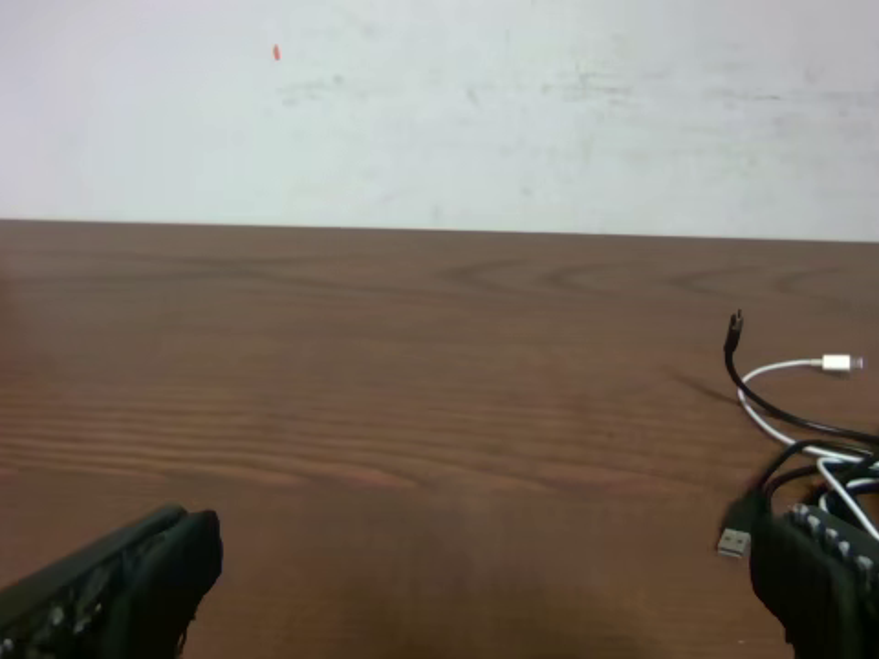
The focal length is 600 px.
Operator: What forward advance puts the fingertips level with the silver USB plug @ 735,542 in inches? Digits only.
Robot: 5.8
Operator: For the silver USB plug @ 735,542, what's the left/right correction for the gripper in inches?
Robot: right: 4.8
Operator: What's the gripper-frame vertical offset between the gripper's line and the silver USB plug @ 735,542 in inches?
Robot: down: 6.0
